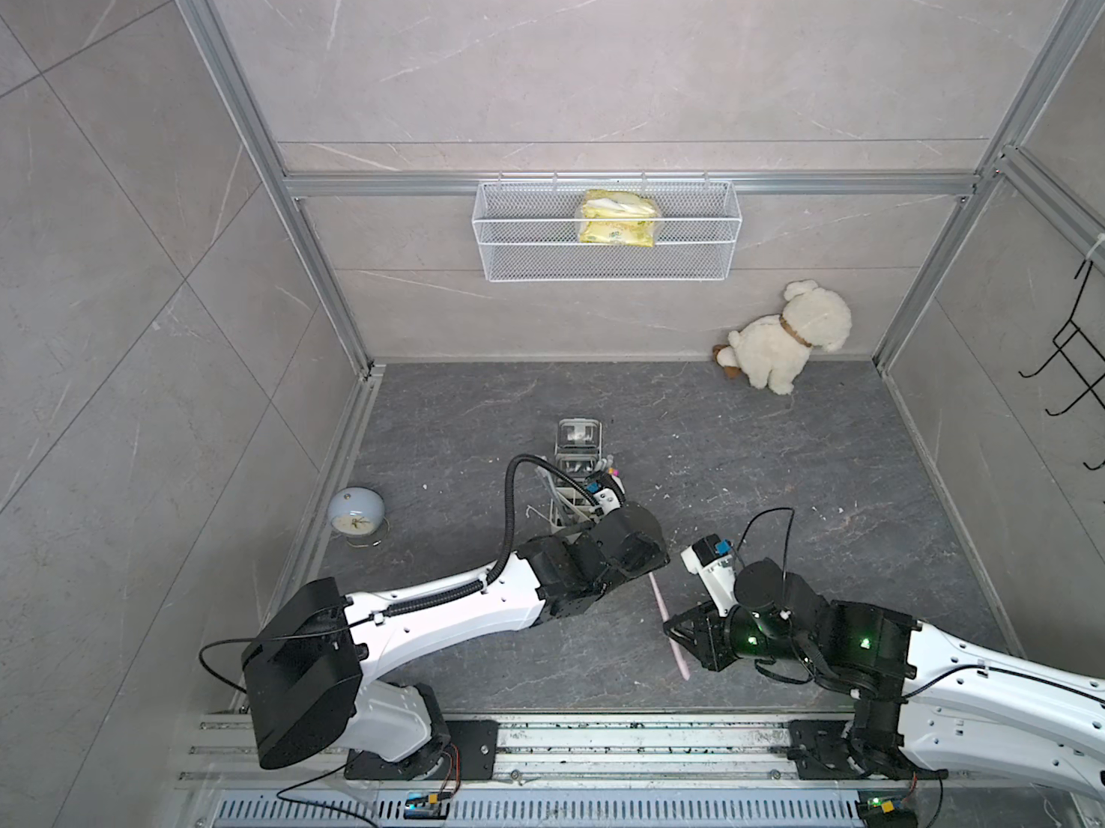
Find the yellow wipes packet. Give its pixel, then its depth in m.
(610, 216), 0.895 m
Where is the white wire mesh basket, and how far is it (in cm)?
(556, 230), 91.8 cm
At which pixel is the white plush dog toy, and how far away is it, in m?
(772, 352), 1.116 m
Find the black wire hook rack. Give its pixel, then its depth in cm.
(1072, 329), 77.5 cm
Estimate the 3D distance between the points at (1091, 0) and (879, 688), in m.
0.93
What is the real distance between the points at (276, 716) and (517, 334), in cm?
89.9
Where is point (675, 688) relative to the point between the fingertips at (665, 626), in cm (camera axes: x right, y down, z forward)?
2.5, 12.4, 7.9
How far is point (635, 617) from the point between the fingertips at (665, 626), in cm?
15.6
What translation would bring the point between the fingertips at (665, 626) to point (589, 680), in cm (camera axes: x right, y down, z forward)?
-10.3, 11.5, 8.5
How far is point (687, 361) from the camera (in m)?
1.25
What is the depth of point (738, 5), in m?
0.75
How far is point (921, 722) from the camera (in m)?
0.62
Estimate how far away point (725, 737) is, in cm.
76.5
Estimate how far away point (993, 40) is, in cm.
78.5
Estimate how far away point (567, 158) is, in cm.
91.5
